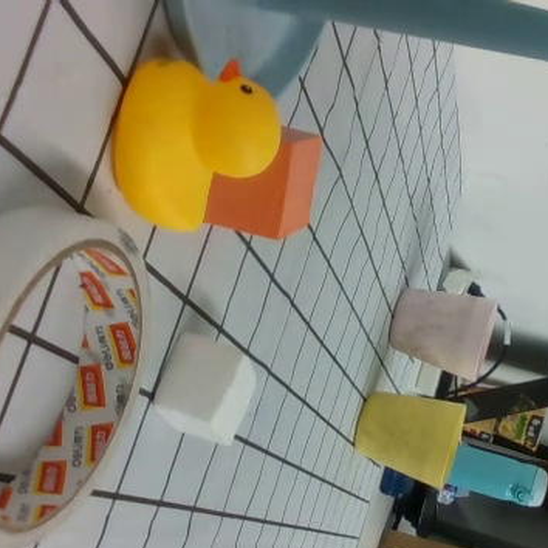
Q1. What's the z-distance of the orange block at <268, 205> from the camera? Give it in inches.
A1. ~13.6 inches.

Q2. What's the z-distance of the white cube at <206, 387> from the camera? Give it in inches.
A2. ~14.5 inches.

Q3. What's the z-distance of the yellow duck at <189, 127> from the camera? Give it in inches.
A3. ~11.2 inches.

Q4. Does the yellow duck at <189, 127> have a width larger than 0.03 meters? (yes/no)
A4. Yes.

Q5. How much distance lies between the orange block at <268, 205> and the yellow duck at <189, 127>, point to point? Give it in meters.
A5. ~0.064 meters.

